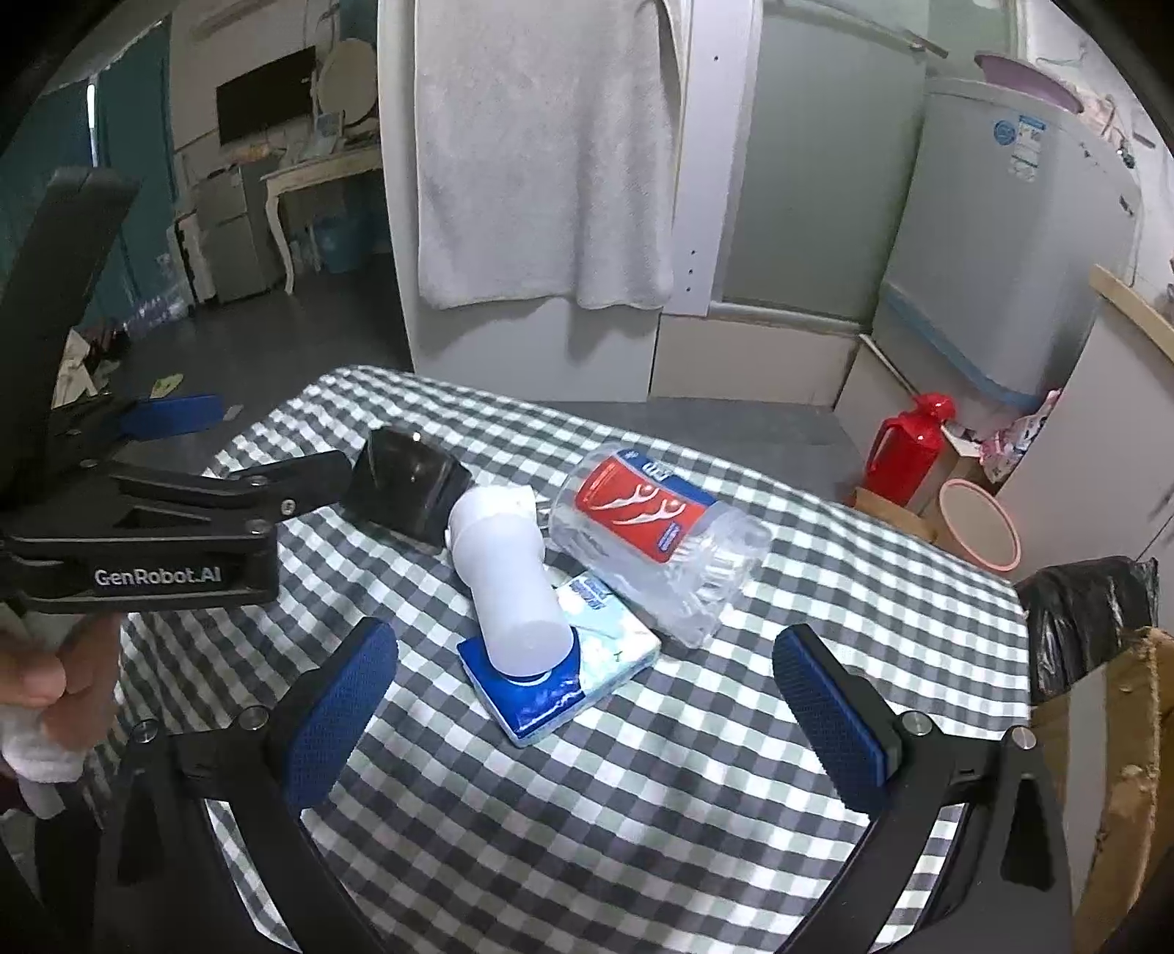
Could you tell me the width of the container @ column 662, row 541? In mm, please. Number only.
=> 56
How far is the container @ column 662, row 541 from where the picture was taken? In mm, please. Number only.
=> 176
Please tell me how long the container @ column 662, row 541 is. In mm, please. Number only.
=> 87
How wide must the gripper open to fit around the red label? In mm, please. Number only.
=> 30
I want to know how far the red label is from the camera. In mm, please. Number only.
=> 188
